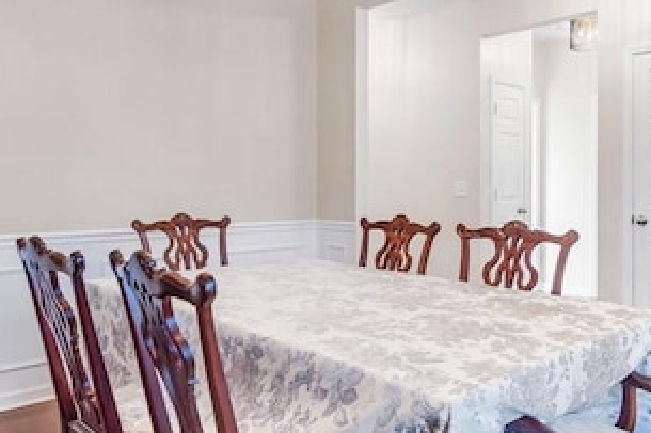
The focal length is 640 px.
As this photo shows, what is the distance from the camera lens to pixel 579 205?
22.3ft

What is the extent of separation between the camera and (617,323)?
1637 mm

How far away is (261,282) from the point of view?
239 centimetres

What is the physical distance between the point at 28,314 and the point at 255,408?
2.24 metres

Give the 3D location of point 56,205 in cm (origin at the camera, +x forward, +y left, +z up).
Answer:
(349, 139, 6)

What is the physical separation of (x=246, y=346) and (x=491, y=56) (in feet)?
13.8

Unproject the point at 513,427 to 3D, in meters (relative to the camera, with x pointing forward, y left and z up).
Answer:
(1.25, -0.37, -0.41)

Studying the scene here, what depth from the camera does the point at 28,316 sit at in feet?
11.2

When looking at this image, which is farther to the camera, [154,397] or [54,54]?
[54,54]

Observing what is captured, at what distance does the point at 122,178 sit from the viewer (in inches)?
146

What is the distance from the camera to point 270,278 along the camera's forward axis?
8.12 ft

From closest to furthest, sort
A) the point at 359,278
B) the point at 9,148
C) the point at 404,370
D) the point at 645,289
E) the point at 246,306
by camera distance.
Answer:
1. the point at 404,370
2. the point at 246,306
3. the point at 359,278
4. the point at 9,148
5. the point at 645,289

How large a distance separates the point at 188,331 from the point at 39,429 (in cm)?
158

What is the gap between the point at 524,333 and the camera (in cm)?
157

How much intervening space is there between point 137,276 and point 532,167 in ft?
17.3

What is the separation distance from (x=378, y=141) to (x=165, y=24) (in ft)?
7.88

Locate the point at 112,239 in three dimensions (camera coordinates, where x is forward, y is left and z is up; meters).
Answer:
(3.66, 1.16, -0.12)

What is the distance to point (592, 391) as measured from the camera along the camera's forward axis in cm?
149

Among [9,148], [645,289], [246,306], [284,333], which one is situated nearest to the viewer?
[284,333]

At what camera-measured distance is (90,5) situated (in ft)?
11.6

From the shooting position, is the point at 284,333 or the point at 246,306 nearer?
the point at 284,333

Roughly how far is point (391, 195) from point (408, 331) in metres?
4.11
